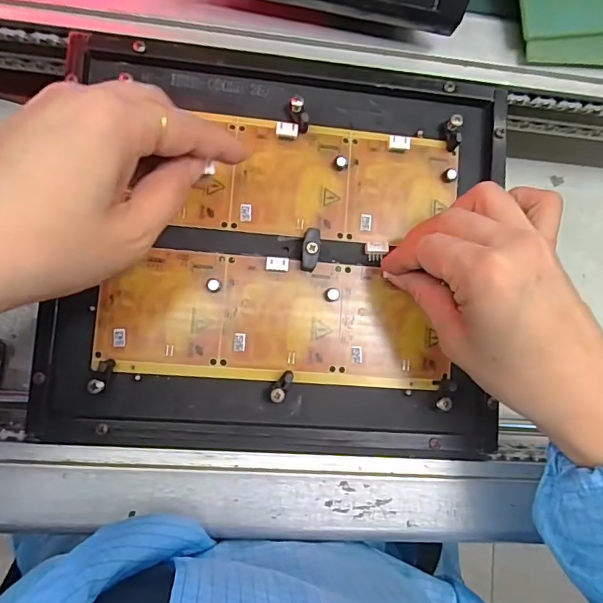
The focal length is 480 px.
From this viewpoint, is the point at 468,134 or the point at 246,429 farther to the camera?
the point at 468,134

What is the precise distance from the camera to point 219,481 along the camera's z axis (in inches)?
10.79

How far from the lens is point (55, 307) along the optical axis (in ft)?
0.89

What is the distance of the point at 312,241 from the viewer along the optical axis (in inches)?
11.33

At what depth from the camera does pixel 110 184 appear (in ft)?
0.58

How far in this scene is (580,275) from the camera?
1.431 feet

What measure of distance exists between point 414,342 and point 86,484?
20.6cm

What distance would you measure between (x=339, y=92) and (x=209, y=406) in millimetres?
211

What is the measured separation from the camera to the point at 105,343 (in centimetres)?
28.1

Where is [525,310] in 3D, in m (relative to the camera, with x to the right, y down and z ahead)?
(0.097, 0.004, 0.210)

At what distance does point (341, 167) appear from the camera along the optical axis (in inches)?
11.89

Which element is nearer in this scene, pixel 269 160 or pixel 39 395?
pixel 39 395

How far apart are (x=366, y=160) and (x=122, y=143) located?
0.17 m

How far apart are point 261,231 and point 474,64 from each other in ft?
0.58

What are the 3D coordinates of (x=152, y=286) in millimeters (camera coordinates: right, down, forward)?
(-87, -9, 285)

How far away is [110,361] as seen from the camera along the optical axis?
27.9cm

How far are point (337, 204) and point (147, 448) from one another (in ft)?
0.60

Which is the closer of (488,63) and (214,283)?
(214,283)

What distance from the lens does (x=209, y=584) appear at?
0.18 m

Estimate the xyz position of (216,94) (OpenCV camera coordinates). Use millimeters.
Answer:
(-52, -127, 297)

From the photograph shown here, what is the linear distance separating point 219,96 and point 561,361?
239 mm
